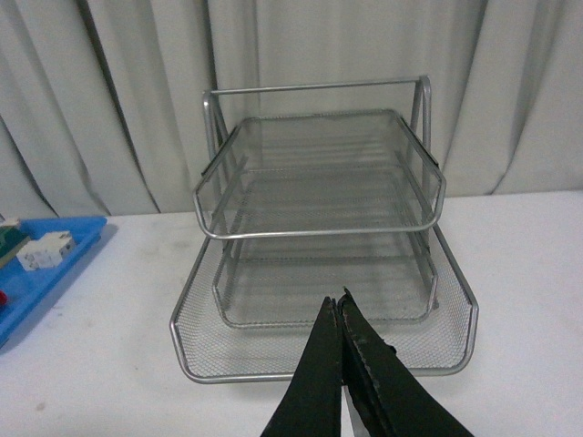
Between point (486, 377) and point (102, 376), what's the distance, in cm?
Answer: 42.7 cm
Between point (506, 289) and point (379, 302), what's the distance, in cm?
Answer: 17.5 cm
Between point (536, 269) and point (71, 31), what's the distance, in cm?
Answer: 75.7 cm
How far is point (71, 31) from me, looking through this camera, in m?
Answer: 0.527 m
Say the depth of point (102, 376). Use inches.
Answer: 16.4 in
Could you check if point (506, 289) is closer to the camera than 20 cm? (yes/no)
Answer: no
